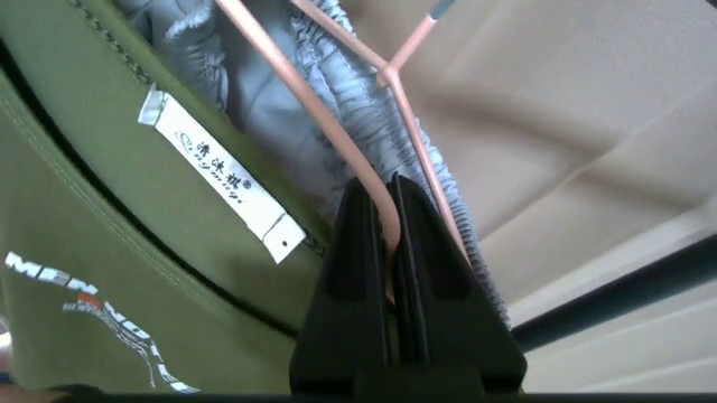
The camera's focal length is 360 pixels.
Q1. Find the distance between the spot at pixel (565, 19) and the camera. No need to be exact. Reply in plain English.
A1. In camera coordinates, the spot at pixel (565, 19) has a depth of 25 centimetres.

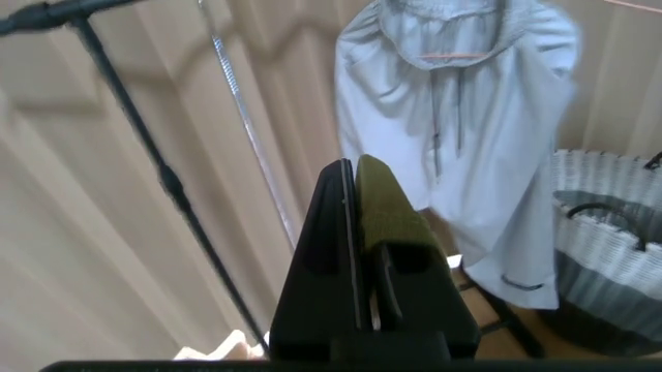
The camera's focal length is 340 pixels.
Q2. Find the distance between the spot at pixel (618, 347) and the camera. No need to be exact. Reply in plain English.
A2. In camera coordinates, the spot at pixel (618, 347) has a depth of 91 centimetres.

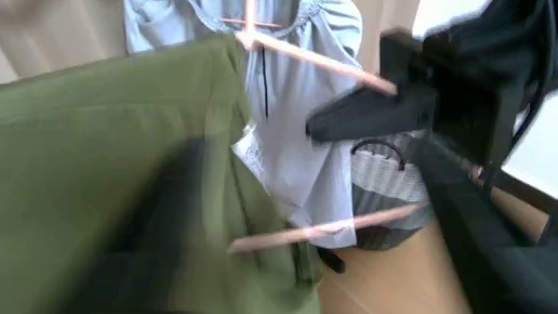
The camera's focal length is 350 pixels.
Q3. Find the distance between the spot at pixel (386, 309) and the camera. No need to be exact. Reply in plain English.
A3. In camera coordinates, the spot at pixel (386, 309) has a depth of 114 centimetres.

